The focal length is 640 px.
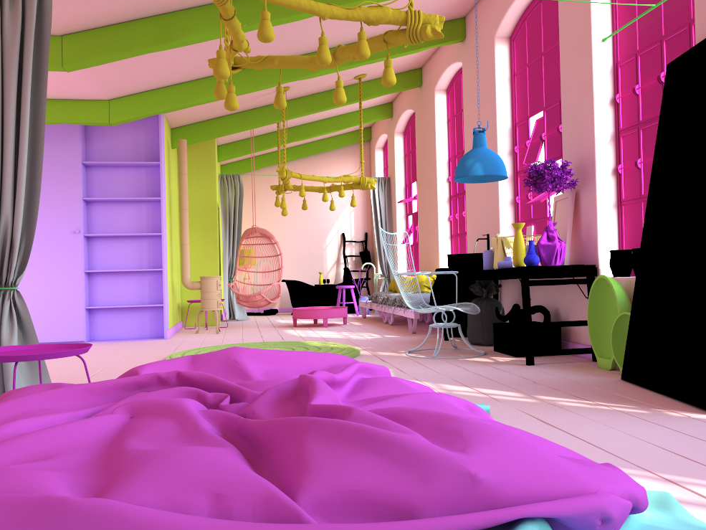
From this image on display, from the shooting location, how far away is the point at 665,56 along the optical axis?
15.8 feet

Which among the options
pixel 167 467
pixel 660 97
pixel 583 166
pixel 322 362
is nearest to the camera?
pixel 167 467

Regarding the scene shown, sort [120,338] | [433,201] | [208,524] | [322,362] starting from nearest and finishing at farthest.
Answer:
[208,524] → [322,362] → [120,338] → [433,201]

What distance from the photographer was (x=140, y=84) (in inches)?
289

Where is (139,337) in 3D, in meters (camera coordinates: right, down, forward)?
(-2.87, 0.97, 8.54)

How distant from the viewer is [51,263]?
8132 millimetres

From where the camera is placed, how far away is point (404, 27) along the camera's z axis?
8.08 metres

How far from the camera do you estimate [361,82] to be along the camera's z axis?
10.2 m

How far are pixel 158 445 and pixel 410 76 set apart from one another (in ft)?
31.3

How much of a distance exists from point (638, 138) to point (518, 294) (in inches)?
90.4

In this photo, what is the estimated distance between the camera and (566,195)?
5.75m

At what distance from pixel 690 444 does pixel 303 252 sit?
38.6 ft

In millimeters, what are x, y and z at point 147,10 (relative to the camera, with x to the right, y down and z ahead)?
(-1792, -2216, 5562)

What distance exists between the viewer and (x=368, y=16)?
4033mm

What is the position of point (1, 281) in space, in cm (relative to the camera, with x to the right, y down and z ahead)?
(-214, 10, 387)

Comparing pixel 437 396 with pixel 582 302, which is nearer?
pixel 437 396

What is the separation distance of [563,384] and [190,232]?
766cm

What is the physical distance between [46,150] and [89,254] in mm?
1421

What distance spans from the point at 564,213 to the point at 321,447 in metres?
4.94

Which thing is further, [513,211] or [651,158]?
[513,211]

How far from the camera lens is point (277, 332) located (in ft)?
29.7

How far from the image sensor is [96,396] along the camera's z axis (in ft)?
6.72

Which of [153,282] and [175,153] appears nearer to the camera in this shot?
[153,282]
